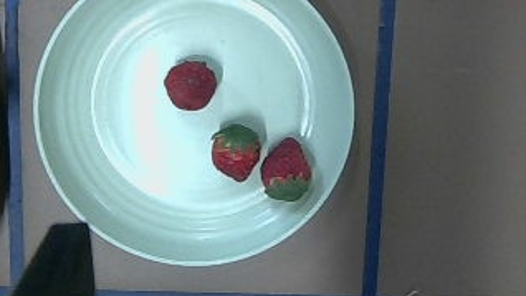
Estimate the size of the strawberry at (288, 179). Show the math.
Real span: about 3.4 cm
Edge pixels: (275, 149), (297, 199)
Apparent span = sqrt((297 - 275)^2 + (199 - 149)^2) = 55 px
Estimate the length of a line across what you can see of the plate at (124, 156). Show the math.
Real span: about 19.6 cm
Edge pixels: (33, 109), (353, 109)
Apparent span = 353 - 33 = 320 px
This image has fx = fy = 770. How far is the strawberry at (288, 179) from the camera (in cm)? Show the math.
Distance = focal length * real span / apparent span = 770 * 3.4 / 55 = 47.6 cm
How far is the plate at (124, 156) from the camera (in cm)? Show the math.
Distance = focal length * real span / apparent span = 770 * 19.6 / 320 = 47.2 cm
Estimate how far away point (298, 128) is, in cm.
49.3
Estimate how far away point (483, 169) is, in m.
0.504
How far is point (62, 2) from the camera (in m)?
0.486
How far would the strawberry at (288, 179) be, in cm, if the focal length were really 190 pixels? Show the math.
Distance = focal length * real span / apparent span = 190 * 3.4 / 55 = 11.7 cm
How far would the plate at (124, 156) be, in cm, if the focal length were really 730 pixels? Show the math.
Distance = focal length * real span / apparent span = 730 * 19.6 / 320 = 44.7 cm
